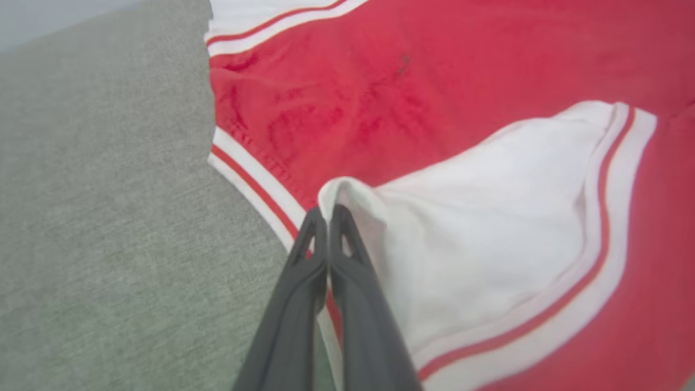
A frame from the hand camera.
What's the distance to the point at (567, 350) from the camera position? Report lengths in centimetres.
10.7 cm.
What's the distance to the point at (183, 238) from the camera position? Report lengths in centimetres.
12.9 cm.
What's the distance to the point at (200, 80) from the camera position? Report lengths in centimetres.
17.6 cm.
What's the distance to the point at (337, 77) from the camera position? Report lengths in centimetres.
16.6 cm.
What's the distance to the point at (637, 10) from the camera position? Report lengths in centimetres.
19.5 cm.
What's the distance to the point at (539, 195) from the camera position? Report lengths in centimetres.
12.9 cm.
